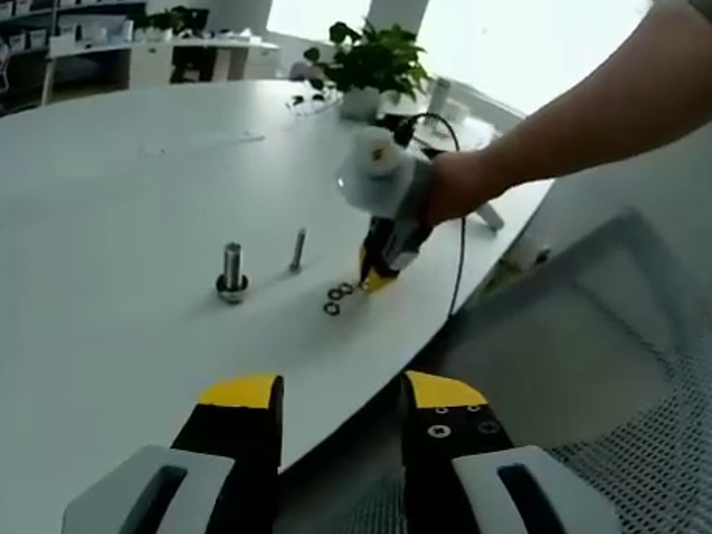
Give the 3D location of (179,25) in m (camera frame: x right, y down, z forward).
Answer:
(-1.834, -2.466, 2.357)

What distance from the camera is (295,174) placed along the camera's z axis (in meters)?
0.614

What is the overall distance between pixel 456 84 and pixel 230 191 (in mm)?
2518

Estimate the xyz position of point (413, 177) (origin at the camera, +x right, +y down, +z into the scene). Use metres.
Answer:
(0.051, -0.078, 0.279)

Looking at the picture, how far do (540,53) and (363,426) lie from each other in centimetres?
272.1

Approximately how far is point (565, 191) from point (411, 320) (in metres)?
2.322

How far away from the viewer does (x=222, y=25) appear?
3943 millimetres

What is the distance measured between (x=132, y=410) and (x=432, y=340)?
0.341 metres

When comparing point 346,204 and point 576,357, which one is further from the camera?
point 346,204

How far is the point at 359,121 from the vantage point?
104.1cm

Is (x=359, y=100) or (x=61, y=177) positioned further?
(x=359, y=100)

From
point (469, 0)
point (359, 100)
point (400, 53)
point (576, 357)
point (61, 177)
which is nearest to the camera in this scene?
point (576, 357)

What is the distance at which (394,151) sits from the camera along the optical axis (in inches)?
10.10

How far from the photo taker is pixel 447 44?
2224 millimetres

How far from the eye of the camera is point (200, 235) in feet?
1.347

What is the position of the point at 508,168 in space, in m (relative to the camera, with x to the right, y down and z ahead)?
(0.139, -0.085, 0.265)

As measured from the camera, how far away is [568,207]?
2.087 metres

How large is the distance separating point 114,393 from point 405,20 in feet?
10.288

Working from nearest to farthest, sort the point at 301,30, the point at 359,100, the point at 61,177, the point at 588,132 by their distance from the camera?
the point at 588,132 < the point at 61,177 < the point at 359,100 < the point at 301,30

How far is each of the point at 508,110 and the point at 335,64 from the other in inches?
73.50

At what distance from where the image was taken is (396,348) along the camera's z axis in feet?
1.188

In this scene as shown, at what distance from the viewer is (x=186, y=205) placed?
0.449 m
